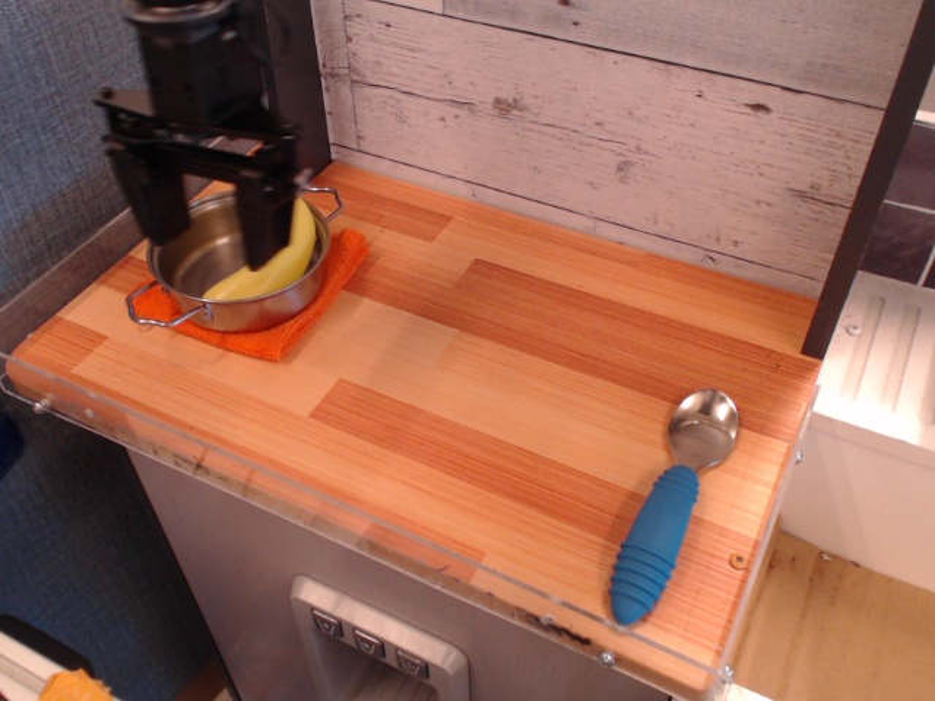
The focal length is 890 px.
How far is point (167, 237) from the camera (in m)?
0.419
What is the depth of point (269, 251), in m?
0.387
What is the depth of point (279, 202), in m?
0.377
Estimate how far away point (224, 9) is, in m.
0.349
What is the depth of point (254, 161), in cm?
36.9
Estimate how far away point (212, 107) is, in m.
0.364
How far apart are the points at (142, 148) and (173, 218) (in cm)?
4.0
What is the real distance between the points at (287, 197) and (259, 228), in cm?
1.8
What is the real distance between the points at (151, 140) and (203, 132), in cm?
4.6
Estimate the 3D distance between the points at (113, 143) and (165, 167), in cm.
2.4
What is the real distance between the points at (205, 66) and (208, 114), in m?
0.019
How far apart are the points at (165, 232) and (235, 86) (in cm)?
8.3
